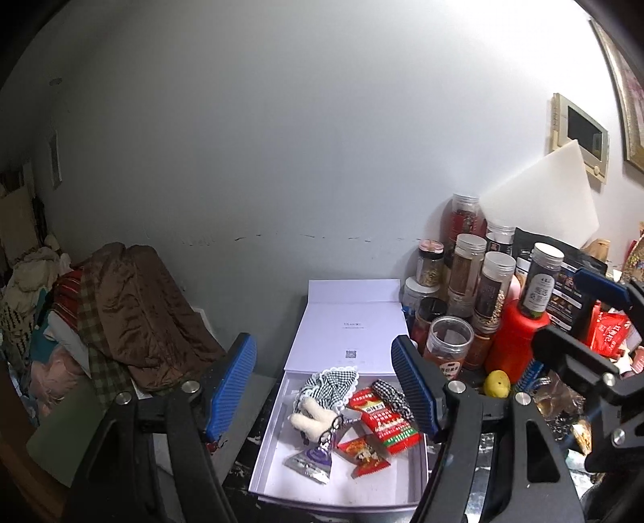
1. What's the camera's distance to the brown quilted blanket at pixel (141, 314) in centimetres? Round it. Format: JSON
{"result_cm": 57}
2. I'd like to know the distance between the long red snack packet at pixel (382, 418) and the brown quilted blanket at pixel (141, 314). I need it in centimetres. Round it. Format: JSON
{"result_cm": 67}
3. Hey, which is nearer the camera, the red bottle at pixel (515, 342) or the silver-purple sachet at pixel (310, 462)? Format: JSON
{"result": "silver-purple sachet"}
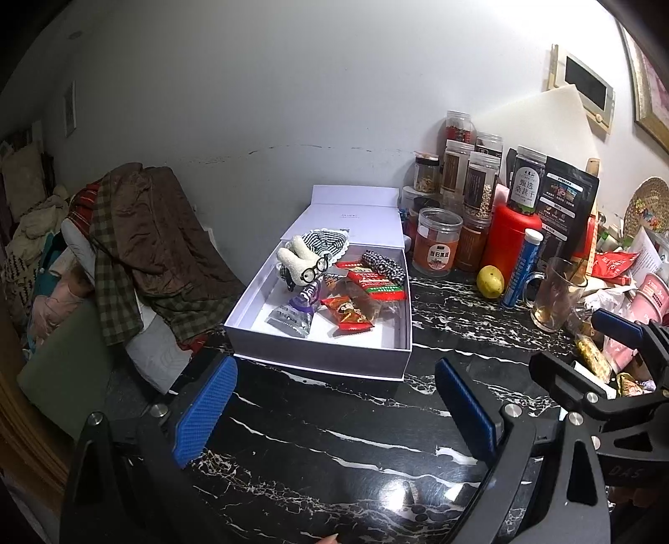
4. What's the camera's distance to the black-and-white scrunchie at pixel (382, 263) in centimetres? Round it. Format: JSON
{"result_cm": 39}
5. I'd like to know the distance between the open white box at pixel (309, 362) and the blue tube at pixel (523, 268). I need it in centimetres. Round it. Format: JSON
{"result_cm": 36}
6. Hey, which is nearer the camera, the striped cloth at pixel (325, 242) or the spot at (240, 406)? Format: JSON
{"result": "spot at (240, 406)"}
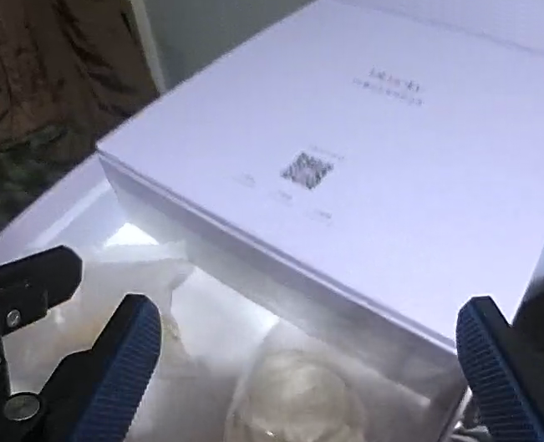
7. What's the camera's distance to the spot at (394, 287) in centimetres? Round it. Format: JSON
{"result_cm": 19}
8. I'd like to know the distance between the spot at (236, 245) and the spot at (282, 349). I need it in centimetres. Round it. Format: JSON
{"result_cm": 6}
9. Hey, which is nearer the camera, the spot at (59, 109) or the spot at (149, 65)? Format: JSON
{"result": "spot at (59, 109)"}
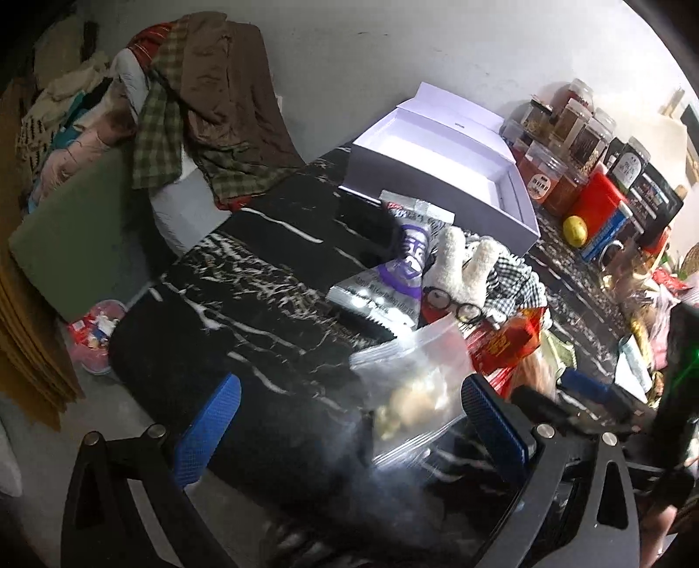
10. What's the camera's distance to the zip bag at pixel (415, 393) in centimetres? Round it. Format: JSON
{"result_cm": 14}
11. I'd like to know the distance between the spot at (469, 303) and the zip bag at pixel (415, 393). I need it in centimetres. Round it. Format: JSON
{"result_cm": 8}
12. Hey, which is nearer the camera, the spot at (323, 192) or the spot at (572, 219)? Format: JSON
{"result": "spot at (323, 192)"}
